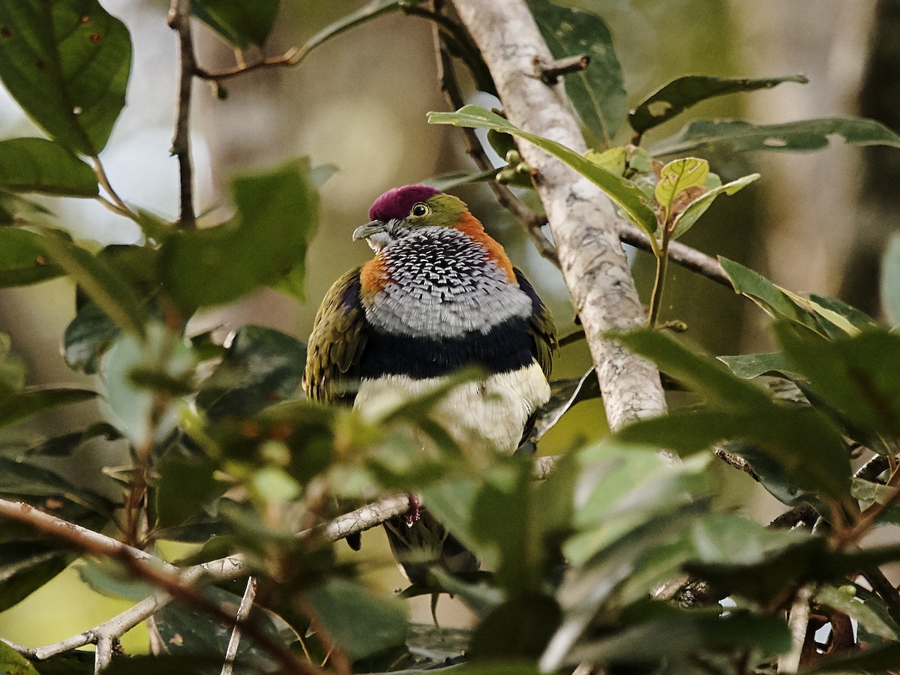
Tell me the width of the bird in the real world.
4 inches
